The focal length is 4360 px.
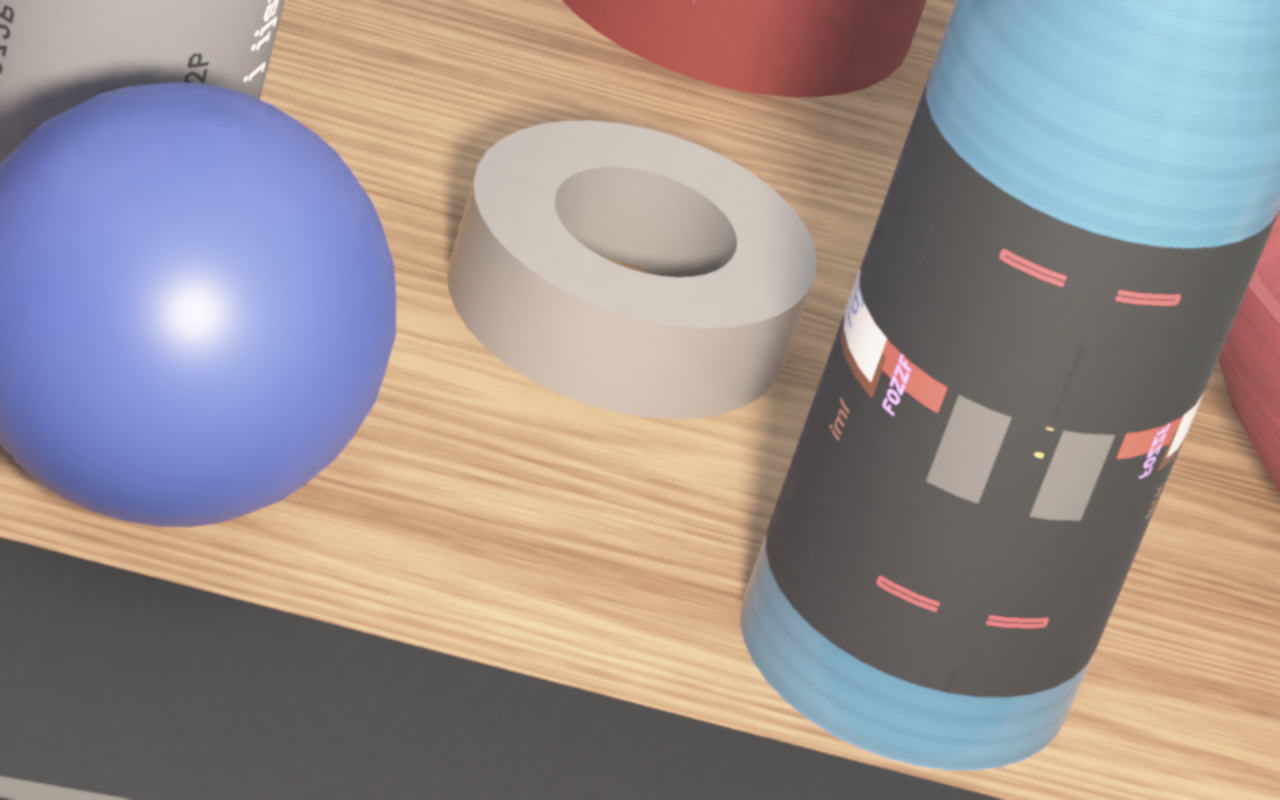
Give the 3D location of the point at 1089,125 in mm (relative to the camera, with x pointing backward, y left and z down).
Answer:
(-603, -62, -38)

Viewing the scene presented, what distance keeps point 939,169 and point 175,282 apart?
11.0 centimetres

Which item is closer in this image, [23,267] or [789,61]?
[23,267]

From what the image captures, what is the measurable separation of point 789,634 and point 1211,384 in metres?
0.142

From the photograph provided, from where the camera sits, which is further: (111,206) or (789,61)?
(789,61)

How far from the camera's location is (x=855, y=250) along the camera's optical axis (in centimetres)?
78.4

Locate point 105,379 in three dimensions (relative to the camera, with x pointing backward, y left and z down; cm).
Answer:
(-62.4, 7.7, -0.3)

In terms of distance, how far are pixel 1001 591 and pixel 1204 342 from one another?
49 millimetres

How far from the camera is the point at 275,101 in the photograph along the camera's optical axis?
77.2 centimetres

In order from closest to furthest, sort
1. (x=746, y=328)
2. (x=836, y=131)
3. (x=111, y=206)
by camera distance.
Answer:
(x=111, y=206) < (x=746, y=328) < (x=836, y=131)

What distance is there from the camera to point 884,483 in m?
0.645

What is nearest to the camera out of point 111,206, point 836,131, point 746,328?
point 111,206

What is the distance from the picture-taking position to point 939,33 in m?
0.857

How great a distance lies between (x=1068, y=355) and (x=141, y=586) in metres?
0.143

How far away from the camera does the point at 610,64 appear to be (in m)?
0.814

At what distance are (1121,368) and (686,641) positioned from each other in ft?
0.298

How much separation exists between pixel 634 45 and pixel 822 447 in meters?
0.180

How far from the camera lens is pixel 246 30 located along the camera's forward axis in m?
0.684

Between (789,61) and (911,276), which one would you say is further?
(789,61)

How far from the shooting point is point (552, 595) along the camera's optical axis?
0.678 metres

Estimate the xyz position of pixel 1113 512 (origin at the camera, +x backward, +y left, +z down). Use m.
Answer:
(-0.645, -0.070, 0.017)

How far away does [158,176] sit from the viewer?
62.7 centimetres

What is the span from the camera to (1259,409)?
0.708m
